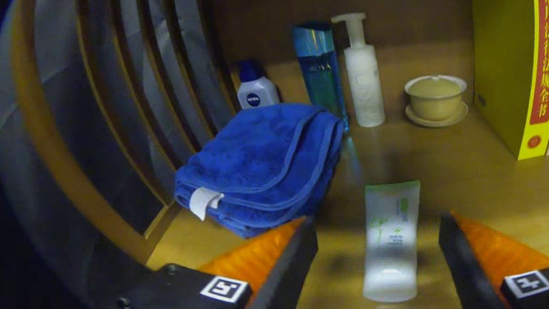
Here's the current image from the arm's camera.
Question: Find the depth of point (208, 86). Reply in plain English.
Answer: In this image, the depth of point (208, 86) is roughly 16.8 in.

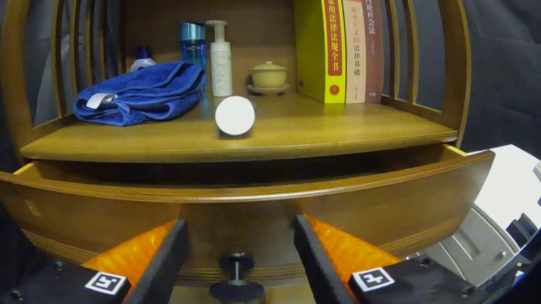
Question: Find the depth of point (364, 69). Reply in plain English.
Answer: In this image, the depth of point (364, 69) is roughly 14.2 in.

